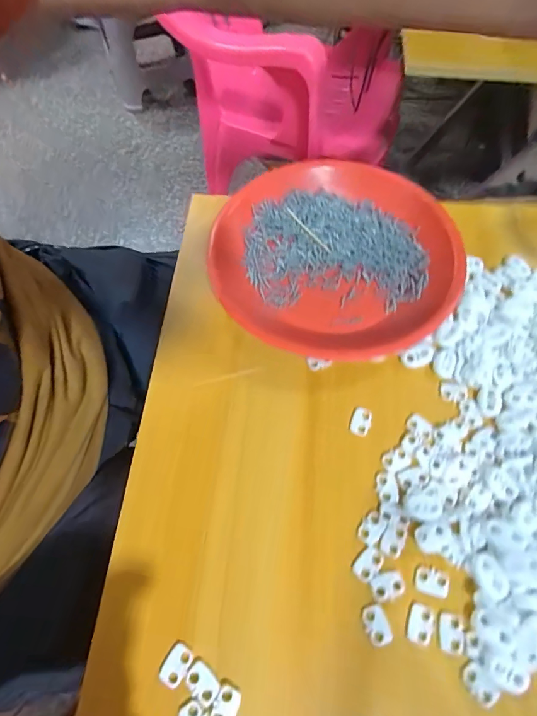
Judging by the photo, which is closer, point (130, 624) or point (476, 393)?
point (130, 624)

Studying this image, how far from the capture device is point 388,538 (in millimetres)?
231

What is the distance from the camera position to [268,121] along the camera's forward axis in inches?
32.54

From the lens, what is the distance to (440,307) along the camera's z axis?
0.272m

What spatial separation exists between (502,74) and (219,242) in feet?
1.404

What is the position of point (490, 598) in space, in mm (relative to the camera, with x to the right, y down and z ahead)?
(122, 132, 211)

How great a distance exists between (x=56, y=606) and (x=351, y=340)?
0.319m

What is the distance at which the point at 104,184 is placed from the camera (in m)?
1.206

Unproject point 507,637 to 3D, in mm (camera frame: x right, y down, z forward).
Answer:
(126, 147, 202)

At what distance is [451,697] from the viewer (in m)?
0.200

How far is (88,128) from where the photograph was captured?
4.344ft

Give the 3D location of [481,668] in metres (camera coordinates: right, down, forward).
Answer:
(0.112, 0.163, 0.202)

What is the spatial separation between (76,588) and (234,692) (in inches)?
7.63

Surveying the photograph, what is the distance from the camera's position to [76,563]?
340mm

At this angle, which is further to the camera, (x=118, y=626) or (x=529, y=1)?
(x=118, y=626)

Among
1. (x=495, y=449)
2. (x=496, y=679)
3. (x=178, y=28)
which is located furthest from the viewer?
(x=178, y=28)

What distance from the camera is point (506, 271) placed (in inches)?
12.31

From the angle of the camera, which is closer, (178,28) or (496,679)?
(496,679)

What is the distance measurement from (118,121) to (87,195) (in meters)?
0.302

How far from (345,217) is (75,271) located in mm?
273

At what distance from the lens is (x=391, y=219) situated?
335mm

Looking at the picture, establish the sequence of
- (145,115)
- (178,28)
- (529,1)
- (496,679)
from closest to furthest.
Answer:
(529,1) → (496,679) → (178,28) → (145,115)

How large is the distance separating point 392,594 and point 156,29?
72.58 inches
